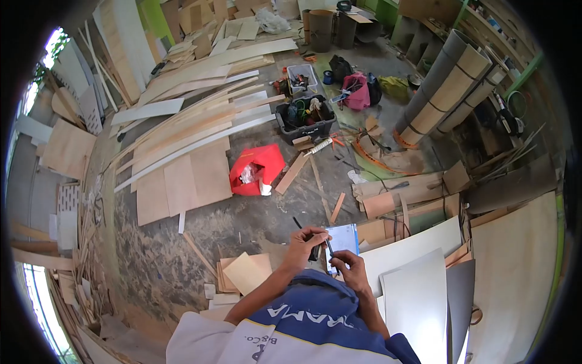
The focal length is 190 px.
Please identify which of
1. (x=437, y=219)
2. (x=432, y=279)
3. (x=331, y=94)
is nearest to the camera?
(x=432, y=279)

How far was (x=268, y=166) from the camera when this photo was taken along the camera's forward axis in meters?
1.349

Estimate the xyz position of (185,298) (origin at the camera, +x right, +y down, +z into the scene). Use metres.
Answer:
(-0.951, 0.947, 1.271)

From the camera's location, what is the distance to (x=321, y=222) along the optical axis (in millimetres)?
1419

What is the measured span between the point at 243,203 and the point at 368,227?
100.1 cm

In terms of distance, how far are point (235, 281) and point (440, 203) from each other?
186.2cm

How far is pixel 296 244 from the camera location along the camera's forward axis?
45.9 centimetres

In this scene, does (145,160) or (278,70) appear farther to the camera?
(278,70)

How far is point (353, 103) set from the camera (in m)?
1.435

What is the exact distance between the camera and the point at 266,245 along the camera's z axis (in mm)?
1395

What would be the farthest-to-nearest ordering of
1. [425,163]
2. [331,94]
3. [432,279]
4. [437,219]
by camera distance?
1. [331,94]
2. [425,163]
3. [437,219]
4. [432,279]

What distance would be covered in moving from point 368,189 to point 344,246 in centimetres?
52.9

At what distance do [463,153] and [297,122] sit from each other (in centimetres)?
190.6

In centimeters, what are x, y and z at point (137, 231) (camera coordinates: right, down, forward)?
(-162.2, 41.3, 143.4)

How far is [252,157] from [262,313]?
1189mm

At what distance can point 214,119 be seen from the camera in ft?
5.170

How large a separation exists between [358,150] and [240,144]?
40.67 inches

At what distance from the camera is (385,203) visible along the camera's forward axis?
1401mm

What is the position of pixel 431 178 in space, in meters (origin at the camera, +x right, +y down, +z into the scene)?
(1.286, -0.131, 1.390)

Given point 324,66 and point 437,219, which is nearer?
point 437,219

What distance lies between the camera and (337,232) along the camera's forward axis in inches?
50.96

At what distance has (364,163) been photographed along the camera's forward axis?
1481mm

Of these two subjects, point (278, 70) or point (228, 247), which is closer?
point (228, 247)
